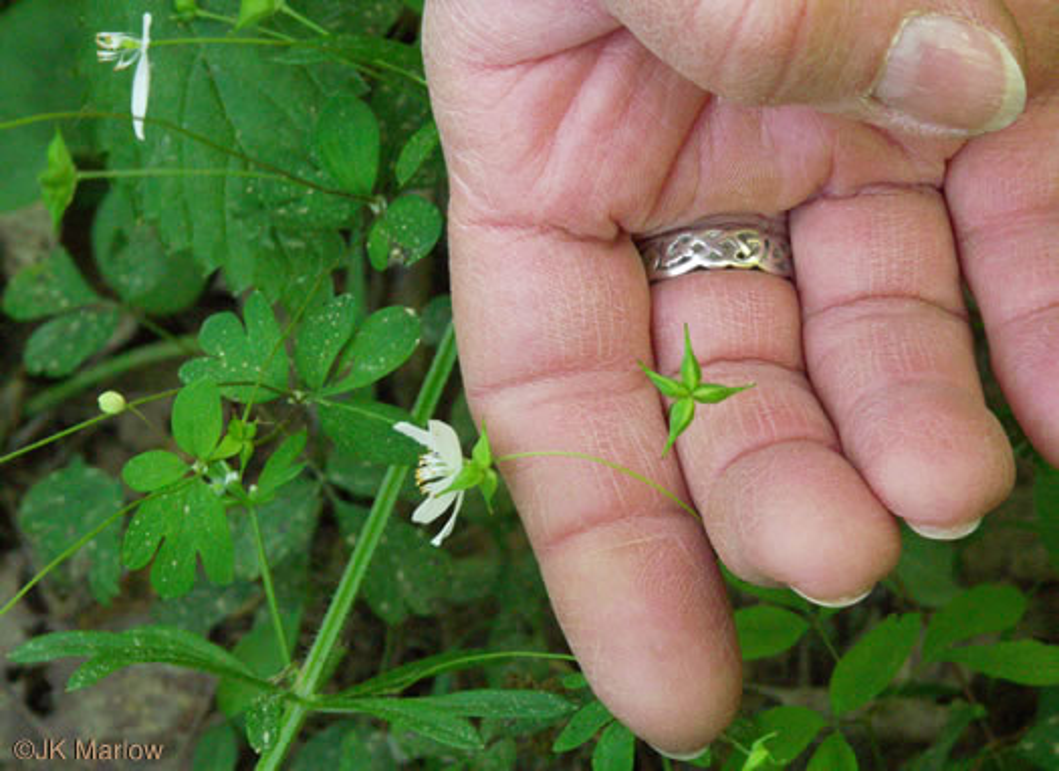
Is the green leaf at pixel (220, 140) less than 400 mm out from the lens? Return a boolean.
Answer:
True
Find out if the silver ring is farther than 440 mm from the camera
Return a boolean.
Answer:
False
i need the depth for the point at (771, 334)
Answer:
Approximately 207 mm
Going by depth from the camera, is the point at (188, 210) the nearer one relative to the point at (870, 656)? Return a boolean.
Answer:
False
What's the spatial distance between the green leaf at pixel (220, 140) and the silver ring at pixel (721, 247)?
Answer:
Approximately 80 mm
